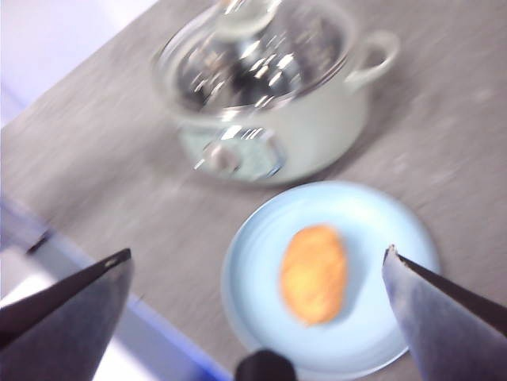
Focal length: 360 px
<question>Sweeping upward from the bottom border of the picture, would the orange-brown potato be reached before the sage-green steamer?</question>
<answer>yes</answer>
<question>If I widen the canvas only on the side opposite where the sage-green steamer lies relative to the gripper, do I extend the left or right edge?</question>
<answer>left</answer>
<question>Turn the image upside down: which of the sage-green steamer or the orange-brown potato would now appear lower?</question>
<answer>the sage-green steamer</answer>
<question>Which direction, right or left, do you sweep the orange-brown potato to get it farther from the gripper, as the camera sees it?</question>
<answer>right</answer>
